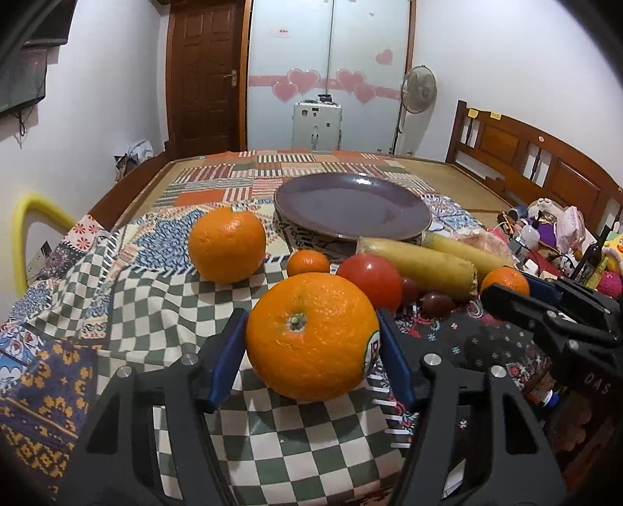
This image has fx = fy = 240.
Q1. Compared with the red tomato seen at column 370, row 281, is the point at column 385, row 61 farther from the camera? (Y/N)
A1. Y

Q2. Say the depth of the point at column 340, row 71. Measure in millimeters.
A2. Around 1691 millimeters

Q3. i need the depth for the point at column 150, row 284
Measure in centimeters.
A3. Around 17.0 centimeters

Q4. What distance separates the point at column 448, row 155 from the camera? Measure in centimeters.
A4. Around 152.4 centimeters

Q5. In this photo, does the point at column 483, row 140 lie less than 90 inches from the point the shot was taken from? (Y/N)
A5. Y

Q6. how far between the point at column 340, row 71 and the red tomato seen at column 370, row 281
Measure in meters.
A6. Around 2.253 meters

